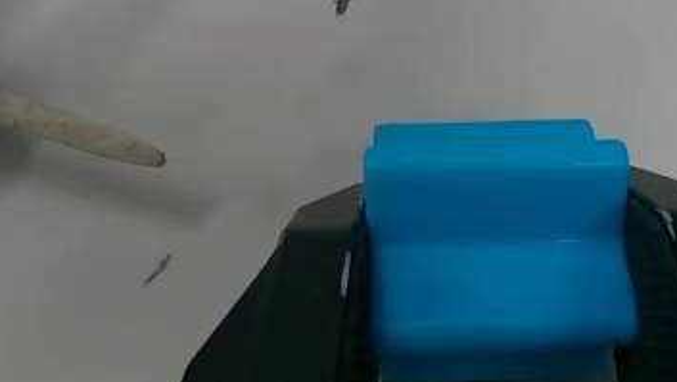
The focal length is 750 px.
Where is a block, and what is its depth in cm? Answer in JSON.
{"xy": [499, 246], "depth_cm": 8.4}
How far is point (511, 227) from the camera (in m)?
0.083
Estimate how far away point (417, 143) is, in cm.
8.3
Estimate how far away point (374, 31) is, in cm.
12.7
